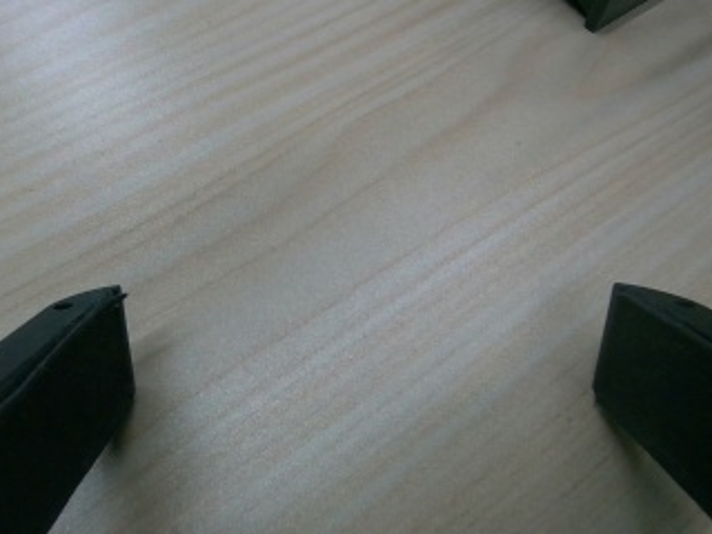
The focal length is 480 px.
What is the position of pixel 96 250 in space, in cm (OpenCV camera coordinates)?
(-6.1, -0.4, 11.0)

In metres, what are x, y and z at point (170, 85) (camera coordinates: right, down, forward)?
(-0.053, -0.052, 0.135)

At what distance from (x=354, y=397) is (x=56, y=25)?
0.480ft

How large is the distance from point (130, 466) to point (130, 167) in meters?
0.073

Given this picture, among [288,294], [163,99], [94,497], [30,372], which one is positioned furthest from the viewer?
[163,99]

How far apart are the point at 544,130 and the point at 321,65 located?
6.5 centimetres

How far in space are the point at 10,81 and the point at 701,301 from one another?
190mm

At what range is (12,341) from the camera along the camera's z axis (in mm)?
64

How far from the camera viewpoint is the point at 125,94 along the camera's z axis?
132 mm

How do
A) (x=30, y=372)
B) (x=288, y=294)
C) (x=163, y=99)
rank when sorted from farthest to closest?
(x=163, y=99) > (x=288, y=294) > (x=30, y=372)

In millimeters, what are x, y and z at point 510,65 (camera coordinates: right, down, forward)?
(45, -60, 146)

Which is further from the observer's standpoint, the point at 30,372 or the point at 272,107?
the point at 272,107

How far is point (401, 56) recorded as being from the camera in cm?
14.5

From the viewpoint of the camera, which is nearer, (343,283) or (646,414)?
(646,414)

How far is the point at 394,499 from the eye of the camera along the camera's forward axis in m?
0.090

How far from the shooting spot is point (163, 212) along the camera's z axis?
4.54 inches

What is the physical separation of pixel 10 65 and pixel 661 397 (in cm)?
17.8

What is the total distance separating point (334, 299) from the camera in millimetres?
108

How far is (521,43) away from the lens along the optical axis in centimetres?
15.1

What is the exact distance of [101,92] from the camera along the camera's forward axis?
0.133 m

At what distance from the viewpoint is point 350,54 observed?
14.5cm

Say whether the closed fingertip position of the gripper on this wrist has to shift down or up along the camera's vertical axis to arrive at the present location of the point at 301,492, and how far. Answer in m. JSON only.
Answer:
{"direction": "down", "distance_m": 0.035}

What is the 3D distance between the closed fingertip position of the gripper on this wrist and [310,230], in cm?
2.1

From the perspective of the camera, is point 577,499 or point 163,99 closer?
point 577,499

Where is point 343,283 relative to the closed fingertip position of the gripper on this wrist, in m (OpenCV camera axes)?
(-0.005, -0.004, -0.004)

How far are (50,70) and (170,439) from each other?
115mm

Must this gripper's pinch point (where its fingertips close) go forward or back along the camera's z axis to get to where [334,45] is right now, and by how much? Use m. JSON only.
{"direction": "forward", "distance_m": 0.032}
